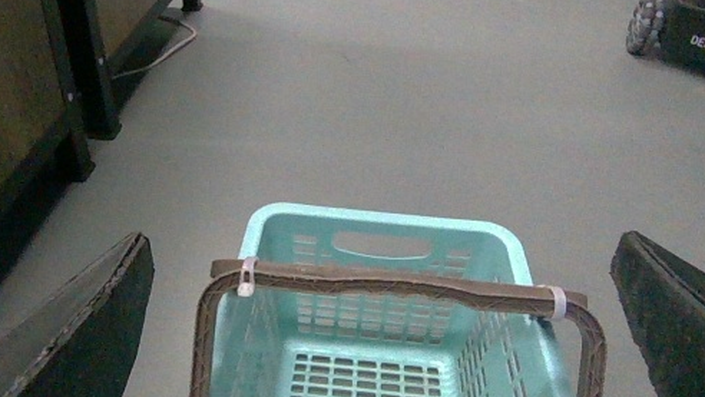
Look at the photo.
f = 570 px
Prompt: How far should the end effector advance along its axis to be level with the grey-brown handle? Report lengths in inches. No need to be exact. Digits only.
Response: 8

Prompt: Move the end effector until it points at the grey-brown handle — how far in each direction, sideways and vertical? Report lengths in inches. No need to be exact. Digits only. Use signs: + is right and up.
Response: (+0, -8)

